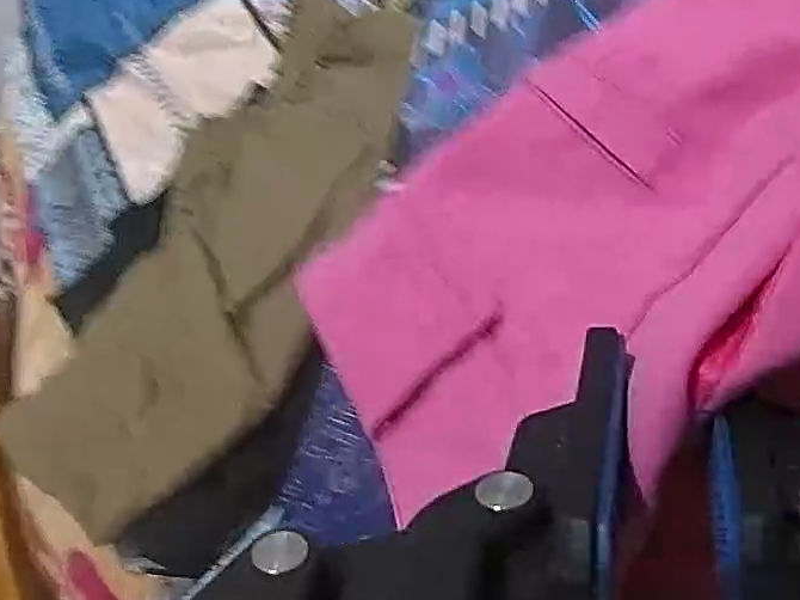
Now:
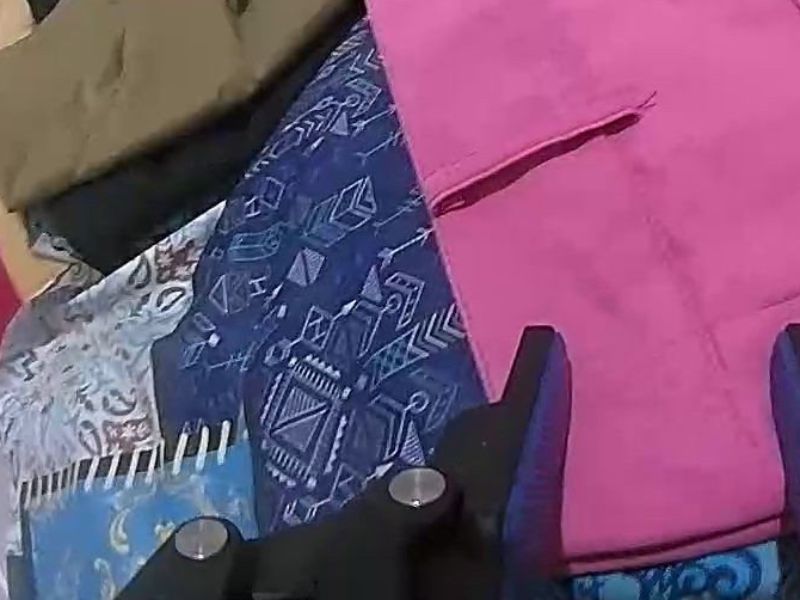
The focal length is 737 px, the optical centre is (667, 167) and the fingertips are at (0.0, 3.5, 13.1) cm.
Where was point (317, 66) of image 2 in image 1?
[321, 370]
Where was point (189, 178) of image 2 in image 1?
[241, 488]
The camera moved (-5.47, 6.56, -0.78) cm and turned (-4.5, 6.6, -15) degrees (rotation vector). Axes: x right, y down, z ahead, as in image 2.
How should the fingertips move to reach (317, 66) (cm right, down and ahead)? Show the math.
Match in image 1: (321, 370)
Lens distortion: too large to triangulate
Depth ≈ 28.9 cm
Right of the camera ≈ -15.0 cm
Down from the camera ≈ -4.3 cm
Offset = (right, down, depth) - fingertips = (-15.0, -4.3, 28.9) - (0.0, 3.5, 13.1) = (-15.0, -7.8, 15.8) cm
Is that point where the fingertips would close? no
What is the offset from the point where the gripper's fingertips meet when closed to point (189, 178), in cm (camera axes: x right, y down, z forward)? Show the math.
Match in image 1: (241, 488)
Lens distortion: too large to triangulate
Depth ≈ 26.9 cm
Right of the camera ≈ -20.6 cm
Down from the camera ≈ 0.5 cm
Offset = (right, down, depth) - fingertips = (-20.6, 0.5, 26.9) - (0.0, 3.5, 13.1) = (-20.6, -3.0, 13.8) cm
Is that point where the fingertips would close? no
